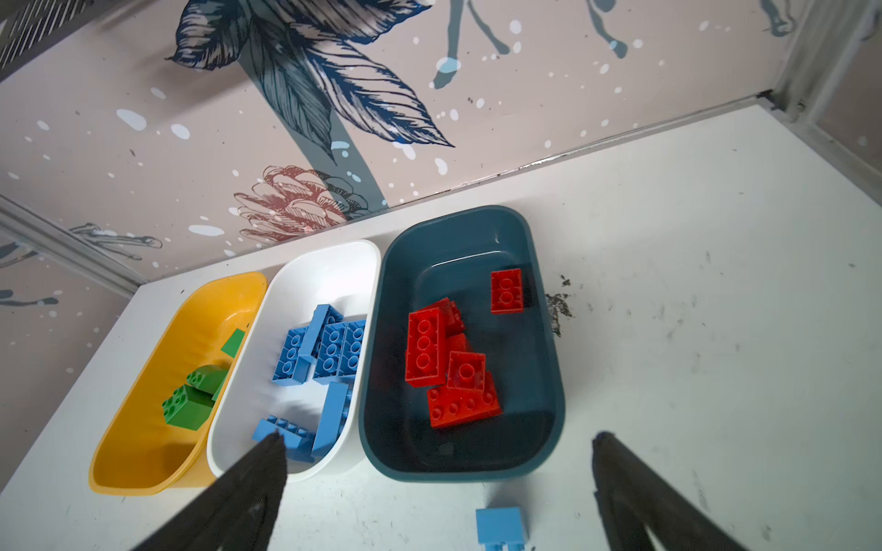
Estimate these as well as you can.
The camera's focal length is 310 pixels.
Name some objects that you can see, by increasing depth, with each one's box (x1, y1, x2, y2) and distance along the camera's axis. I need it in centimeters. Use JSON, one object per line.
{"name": "blue toy brick", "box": [476, 507, 526, 551], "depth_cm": 21.4}
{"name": "red toy brick", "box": [447, 351, 486, 393], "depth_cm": 27.3}
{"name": "red toy brick", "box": [427, 372, 502, 429], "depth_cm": 27.8}
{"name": "red toy brick", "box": [405, 308, 448, 388], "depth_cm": 27.9}
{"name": "blue toy brick", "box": [312, 382, 352, 457], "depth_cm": 30.2}
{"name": "red toy brick", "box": [420, 298, 465, 337], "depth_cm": 31.7}
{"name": "red toy brick", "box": [491, 269, 524, 315], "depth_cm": 32.1}
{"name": "blue toy brick", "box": [272, 327, 308, 386], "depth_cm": 36.6}
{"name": "blue toy brick", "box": [313, 320, 366, 384], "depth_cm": 36.7}
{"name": "yellow bin", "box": [89, 272, 267, 496], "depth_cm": 36.9}
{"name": "green toy brick", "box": [162, 385, 214, 430], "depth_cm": 37.3}
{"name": "blue toy brick", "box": [299, 304, 343, 365], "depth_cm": 38.1}
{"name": "dark teal bin", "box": [359, 206, 565, 482], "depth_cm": 39.0}
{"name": "green toy brick", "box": [186, 365, 227, 394], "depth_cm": 40.1}
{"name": "green toy brick", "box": [221, 329, 245, 358], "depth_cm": 40.5}
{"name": "white bin", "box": [207, 240, 381, 482], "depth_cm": 43.1}

